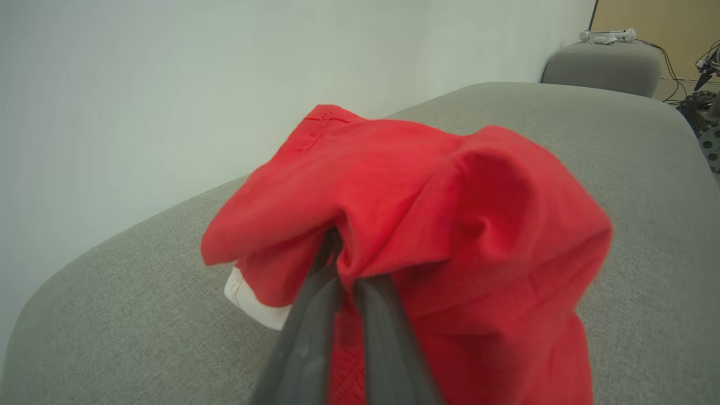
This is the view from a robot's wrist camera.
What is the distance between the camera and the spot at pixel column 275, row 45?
Approximately 36.1 cm.
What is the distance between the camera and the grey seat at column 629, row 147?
Approximately 31.9 cm.
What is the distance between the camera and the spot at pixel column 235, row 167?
Approximately 39.6 cm.
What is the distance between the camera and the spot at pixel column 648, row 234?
Approximately 19.7 cm.
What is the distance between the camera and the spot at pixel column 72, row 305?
Approximately 17.3 cm.
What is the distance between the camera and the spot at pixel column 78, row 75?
Approximately 24.7 cm.
